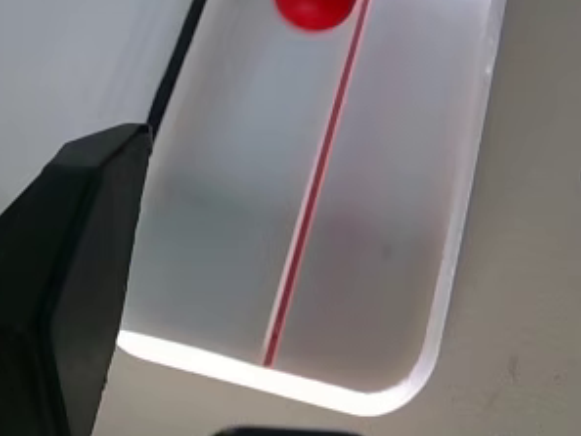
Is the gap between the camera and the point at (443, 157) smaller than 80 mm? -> Nope
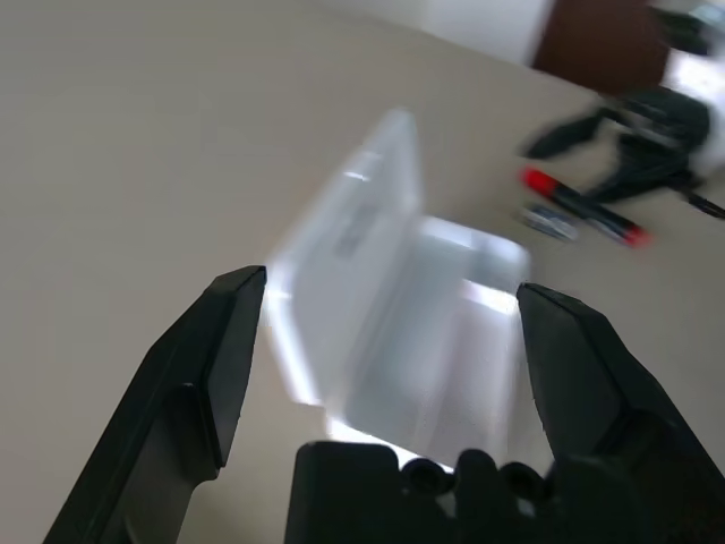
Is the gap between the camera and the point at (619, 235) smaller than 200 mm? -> Nope
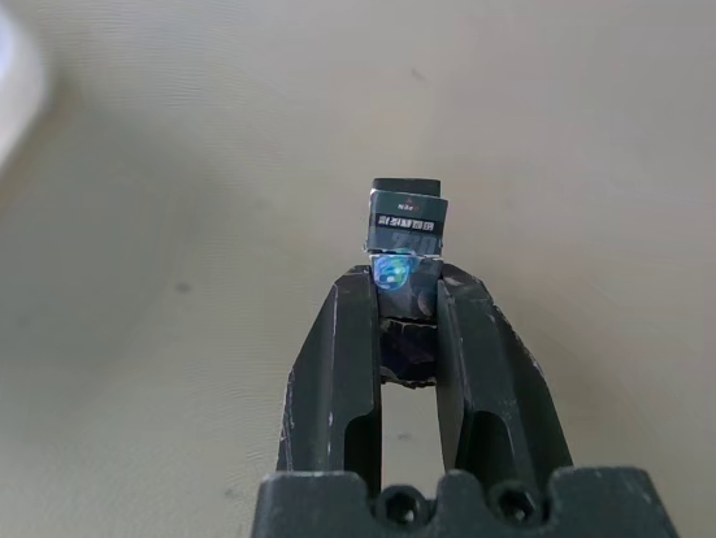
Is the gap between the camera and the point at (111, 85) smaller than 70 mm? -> Nope
